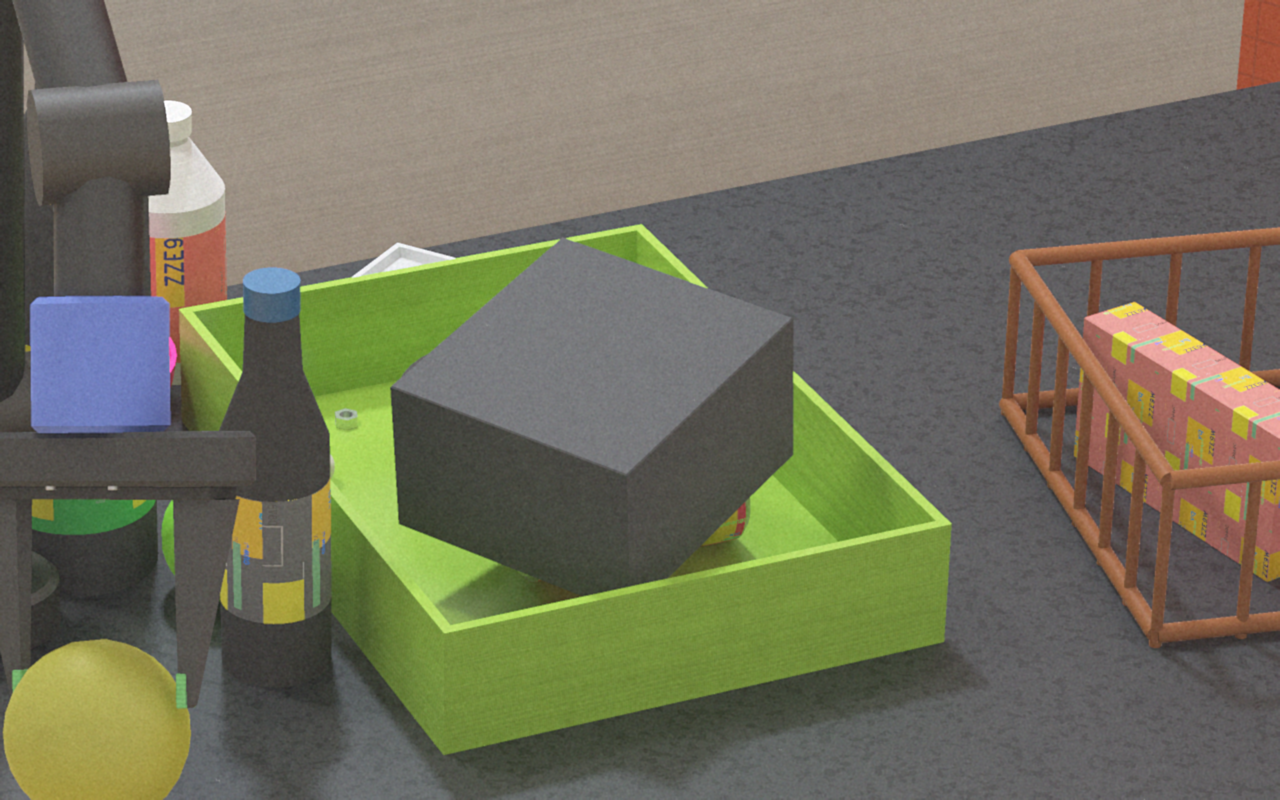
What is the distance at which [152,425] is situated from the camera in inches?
84.16

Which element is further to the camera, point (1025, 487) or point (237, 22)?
point (237, 22)

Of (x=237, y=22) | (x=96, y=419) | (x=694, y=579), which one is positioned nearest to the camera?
(x=96, y=419)

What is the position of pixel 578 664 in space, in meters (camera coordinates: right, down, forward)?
(-0.033, 0.140, 2.535)

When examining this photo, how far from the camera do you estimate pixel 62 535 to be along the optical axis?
263.9cm

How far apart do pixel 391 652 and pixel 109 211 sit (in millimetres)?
497

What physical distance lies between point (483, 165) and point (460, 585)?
73.5cm

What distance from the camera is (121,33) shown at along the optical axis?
10.434 ft

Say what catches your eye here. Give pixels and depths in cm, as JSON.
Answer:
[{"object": "box", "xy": [593, 421], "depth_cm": 255.2}]

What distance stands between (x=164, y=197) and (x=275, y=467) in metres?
0.360

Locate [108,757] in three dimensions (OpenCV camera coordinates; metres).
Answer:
(-0.235, 0.158, 2.112)

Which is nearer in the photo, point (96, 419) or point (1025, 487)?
point (96, 419)

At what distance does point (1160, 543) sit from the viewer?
2.607 m

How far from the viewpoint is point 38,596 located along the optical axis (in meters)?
2.593

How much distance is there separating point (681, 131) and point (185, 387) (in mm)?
695

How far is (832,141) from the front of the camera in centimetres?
348.6

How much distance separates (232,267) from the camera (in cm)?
330.0

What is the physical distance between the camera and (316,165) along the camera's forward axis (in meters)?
3.295
